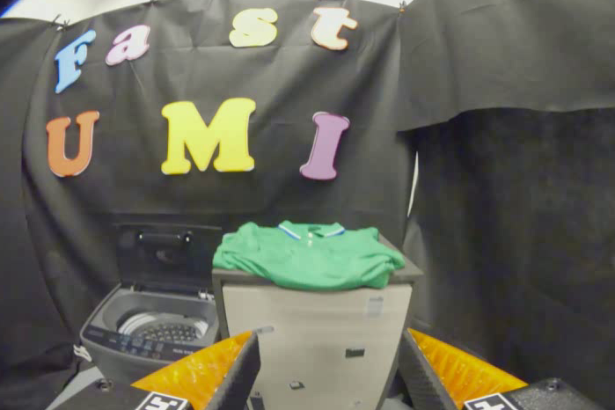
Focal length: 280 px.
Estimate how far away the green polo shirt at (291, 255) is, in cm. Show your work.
Physical size ≈ 35.0 cm
Edges: (215, 251), (404, 261)
Size in the image = √((404 - 215)² + (261 - 251)²) = 189 px
Depth = focal length × physical size / size in the image = 280 × 35.0 / 189 = 51.9 cm
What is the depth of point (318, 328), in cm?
51.1
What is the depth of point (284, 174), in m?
1.03
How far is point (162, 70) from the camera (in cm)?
78.4
